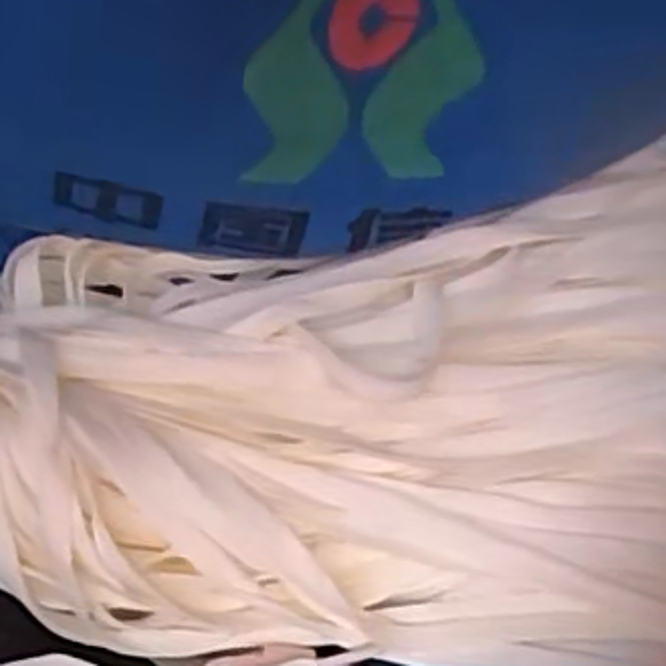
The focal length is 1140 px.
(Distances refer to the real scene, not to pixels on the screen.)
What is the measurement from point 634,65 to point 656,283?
0.07 meters

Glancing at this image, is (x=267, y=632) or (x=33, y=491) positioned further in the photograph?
(x=267, y=632)

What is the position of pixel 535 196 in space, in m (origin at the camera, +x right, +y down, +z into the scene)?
(0.060, -0.040, 0.347)

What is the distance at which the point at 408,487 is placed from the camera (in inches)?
12.72

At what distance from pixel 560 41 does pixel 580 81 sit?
17 millimetres

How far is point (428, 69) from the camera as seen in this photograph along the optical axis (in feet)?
0.99

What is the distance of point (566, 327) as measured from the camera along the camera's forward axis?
0.34m

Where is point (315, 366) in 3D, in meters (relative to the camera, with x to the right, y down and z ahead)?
(-0.005, 0.010, 0.320)

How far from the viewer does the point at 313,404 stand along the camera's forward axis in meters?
0.32

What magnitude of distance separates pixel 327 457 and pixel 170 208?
0.08 metres

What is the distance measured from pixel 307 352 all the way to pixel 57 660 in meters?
0.11

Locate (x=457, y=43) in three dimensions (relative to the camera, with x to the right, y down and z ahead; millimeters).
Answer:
(31, -74, 300)

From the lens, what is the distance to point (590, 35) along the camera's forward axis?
0.31m

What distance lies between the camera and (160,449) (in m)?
0.31

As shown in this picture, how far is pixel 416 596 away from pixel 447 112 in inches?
5.41

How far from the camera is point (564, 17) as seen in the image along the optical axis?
0.983ft

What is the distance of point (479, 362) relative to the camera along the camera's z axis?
0.33 meters

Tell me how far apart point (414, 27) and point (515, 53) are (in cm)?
3.0

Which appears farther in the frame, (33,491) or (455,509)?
(455,509)

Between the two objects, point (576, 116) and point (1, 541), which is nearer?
point (1, 541)

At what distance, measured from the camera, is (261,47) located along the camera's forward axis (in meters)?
0.28
